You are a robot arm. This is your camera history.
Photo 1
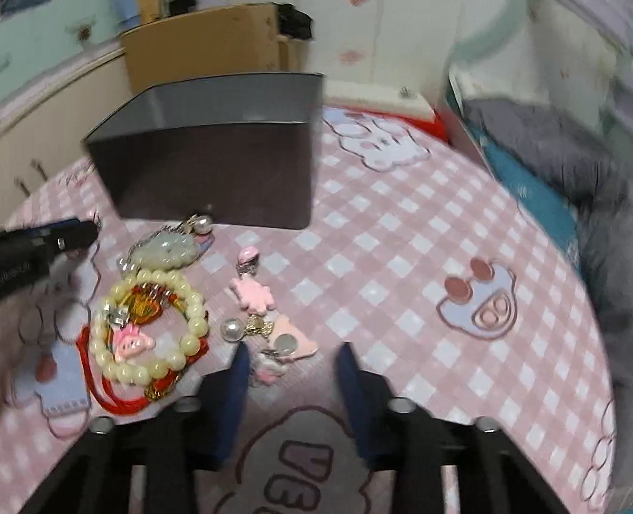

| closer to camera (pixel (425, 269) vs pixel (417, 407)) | Pixel (417, 407) |
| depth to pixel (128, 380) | 10 centimetres |
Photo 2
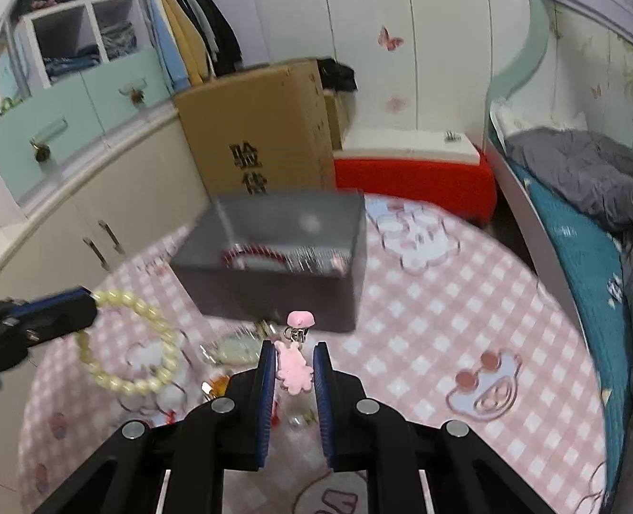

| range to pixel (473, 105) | 121 centimetres |
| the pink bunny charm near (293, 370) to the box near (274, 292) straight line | 8 centimetres |
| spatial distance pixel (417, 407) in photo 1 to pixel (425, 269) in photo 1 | 10 centimetres |
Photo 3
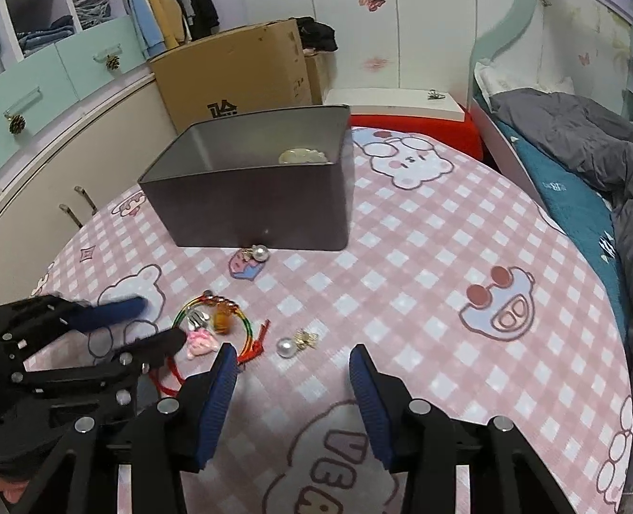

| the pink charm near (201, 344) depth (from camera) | 16 centimetres |
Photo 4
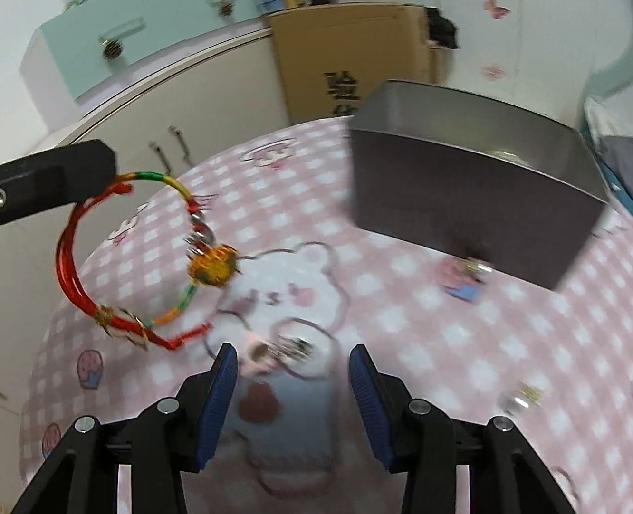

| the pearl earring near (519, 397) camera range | 10 centimetres |
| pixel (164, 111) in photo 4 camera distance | 57 centimetres |
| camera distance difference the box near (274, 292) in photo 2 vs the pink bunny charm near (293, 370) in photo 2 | 7 centimetres |
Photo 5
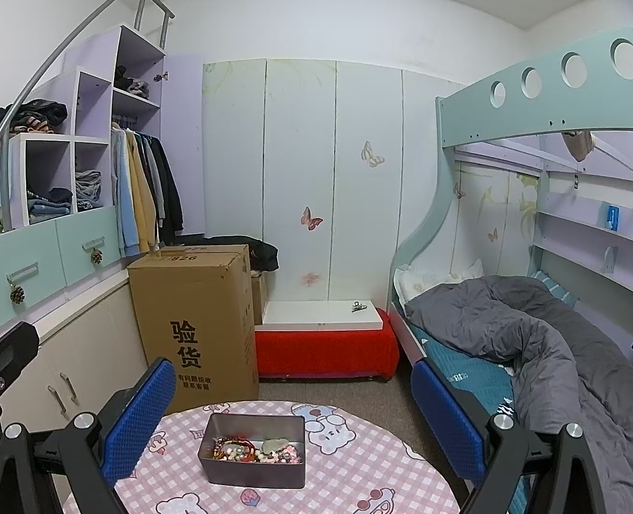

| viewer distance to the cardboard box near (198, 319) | 102 centimetres |
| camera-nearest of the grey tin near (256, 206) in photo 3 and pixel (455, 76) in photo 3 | The grey tin near (256, 206) in photo 3 |
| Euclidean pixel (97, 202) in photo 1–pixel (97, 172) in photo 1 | 6 centimetres |
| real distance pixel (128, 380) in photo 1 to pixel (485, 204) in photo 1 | 26 centimetres |
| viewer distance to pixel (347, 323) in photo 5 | 151 centimetres |
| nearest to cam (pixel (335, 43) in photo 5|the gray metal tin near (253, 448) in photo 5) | The gray metal tin near (253, 448) in photo 5 |
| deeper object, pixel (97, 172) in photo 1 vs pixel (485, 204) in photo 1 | Pixel (485, 204) in photo 1 |
